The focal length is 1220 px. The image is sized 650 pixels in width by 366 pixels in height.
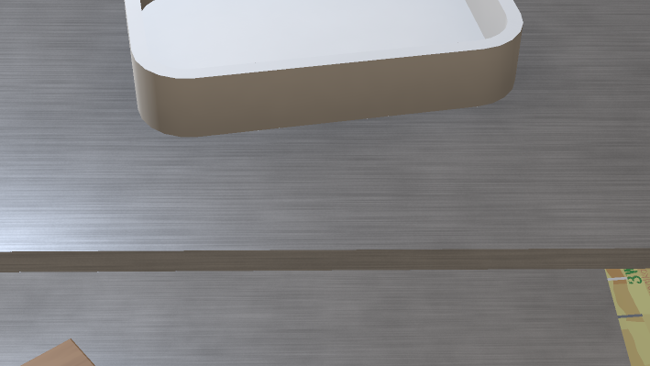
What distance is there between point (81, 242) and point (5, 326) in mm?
276

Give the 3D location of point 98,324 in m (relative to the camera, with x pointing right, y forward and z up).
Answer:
(-0.145, 0.780, -0.091)

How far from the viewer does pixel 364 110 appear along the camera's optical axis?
59.4 cm

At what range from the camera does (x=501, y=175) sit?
56.6cm

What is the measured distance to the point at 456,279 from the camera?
0.815 m

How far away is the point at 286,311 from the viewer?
0.791m

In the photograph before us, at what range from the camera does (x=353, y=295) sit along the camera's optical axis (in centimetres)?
80.2

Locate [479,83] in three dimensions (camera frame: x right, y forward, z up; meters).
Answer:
(0.076, 0.597, 0.049)

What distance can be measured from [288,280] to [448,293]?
10.7 centimetres

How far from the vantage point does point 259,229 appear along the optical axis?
0.536 m

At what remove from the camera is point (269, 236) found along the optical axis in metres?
0.533

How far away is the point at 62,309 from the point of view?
0.789 metres

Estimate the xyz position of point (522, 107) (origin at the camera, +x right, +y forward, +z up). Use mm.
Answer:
(98, 606, 38)

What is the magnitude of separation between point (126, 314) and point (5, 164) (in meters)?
0.239

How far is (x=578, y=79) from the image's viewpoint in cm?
62.5
